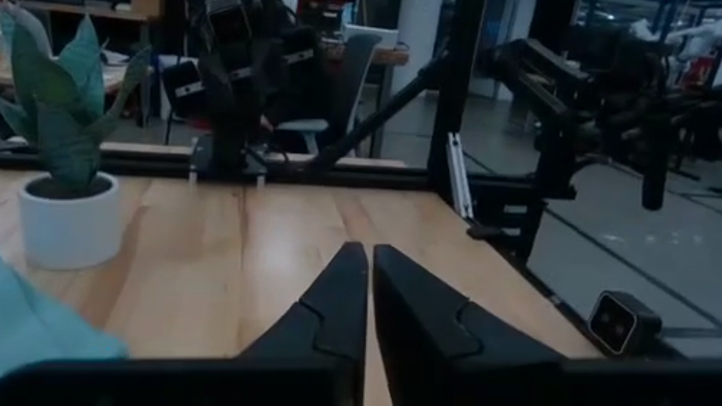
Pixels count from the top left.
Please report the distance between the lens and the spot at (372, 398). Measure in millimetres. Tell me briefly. The depth of the spot at (372, 398) is 356 millimetres.
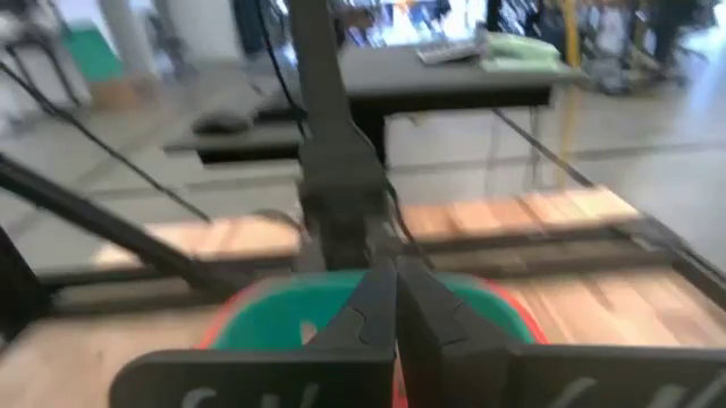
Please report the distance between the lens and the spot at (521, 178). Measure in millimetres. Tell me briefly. The depth of the spot at (521, 178) is 2254 millimetres.
